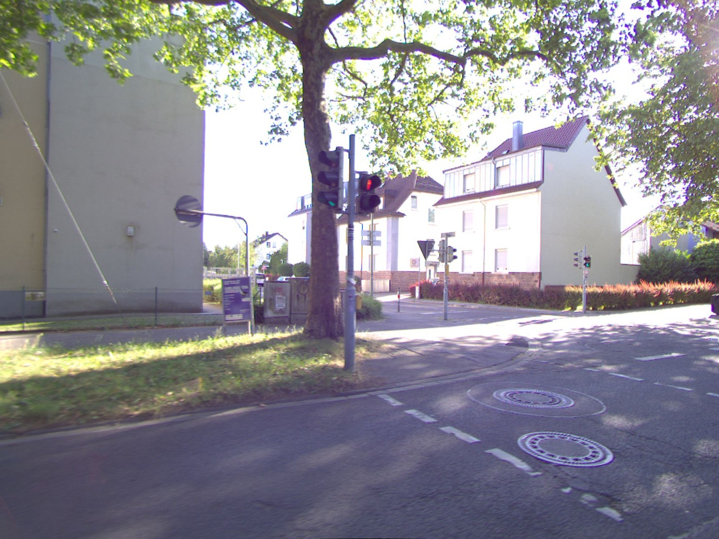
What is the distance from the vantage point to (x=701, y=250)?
113ft

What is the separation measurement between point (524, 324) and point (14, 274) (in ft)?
56.9

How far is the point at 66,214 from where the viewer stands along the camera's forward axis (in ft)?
48.6

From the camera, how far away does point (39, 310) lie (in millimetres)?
15553

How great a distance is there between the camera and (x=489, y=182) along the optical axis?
105 ft

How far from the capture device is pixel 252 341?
7.78m

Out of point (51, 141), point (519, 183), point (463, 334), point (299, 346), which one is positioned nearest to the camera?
point (299, 346)

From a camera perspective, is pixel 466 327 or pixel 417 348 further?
pixel 466 327

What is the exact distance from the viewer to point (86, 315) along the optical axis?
14.3 metres

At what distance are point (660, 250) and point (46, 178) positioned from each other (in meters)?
39.6

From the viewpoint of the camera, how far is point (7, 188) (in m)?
15.1

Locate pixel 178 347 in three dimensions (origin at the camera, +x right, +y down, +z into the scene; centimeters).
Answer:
(-296, 123, 730)

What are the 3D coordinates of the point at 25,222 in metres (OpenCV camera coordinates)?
(-11.29, -1.52, 15.30)

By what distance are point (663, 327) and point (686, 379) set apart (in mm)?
8577

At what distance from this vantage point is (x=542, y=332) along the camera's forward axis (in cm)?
1285

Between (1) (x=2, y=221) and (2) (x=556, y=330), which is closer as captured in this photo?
(2) (x=556, y=330)

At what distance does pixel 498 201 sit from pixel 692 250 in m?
17.9

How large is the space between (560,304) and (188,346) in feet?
69.3

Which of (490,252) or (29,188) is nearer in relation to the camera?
(29,188)

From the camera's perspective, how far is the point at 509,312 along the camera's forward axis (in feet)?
64.2

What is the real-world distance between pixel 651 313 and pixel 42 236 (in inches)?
971

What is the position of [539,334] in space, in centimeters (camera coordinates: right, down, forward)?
(506, 176, 1227)

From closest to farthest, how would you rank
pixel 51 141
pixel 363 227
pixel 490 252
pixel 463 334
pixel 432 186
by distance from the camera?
pixel 463 334, pixel 51 141, pixel 363 227, pixel 490 252, pixel 432 186
